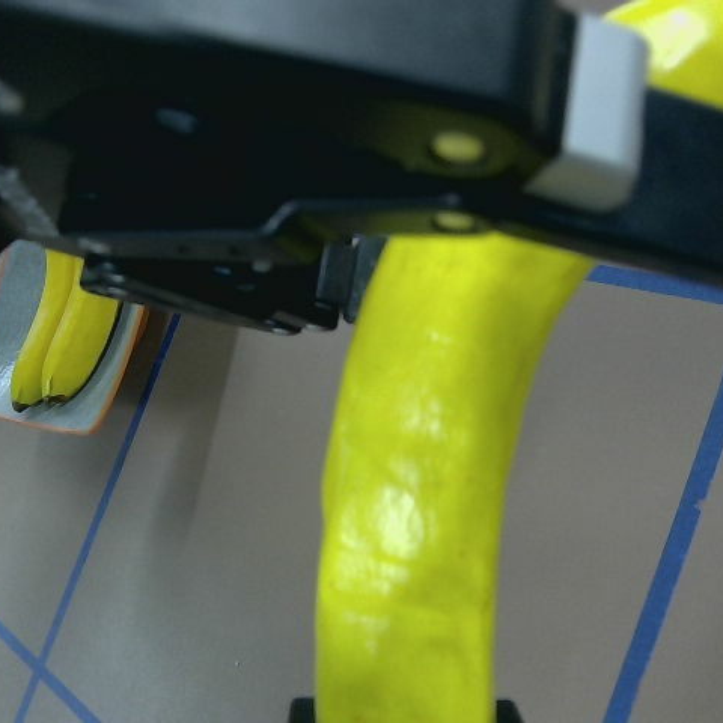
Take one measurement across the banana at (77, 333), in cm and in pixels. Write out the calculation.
Actual span: about 4.0 cm
Opposite edges: (58, 327), (107, 342)
Span in the image = sqrt((107 - 58)^2 + (342 - 327)^2) = 51 px
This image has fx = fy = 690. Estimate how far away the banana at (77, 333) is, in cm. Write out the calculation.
Distance from the camera = focal length * actual span / span in the image = 690 * 4.0 / 51 = 54.1 cm
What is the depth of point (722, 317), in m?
0.344
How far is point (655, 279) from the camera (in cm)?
36.6
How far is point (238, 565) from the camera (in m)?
0.471
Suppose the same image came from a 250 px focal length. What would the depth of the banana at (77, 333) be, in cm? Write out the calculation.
Distance from the camera = focal length * actual span / span in the image = 250 * 4.0 / 51 = 19.6 cm
